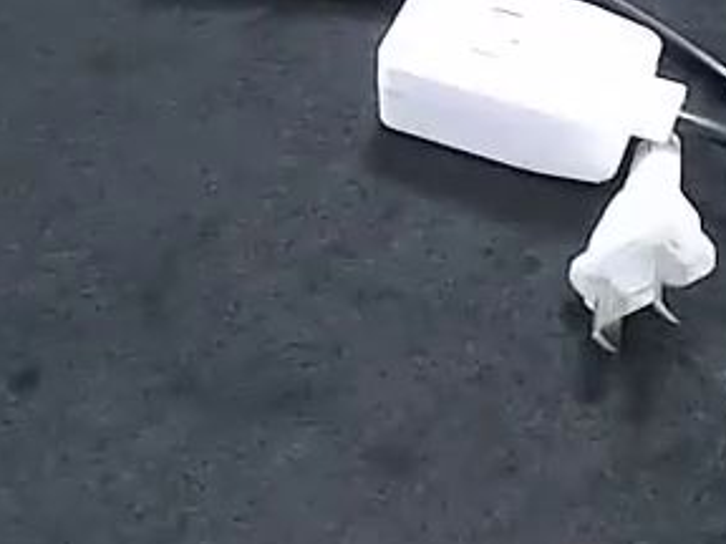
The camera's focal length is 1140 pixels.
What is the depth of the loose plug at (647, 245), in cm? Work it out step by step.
Real span ≈ 2.2 cm
Edges: (600, 218), (702, 278)
Span in pixels = √((702 - 600)² + (278 - 218)²) = 118 px
Depth = focal length × real span / span in pixels = 1140 × 2.2 / 118 = 21.3 cm
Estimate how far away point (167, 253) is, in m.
0.21
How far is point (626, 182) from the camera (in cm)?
21.7
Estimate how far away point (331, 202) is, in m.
0.22
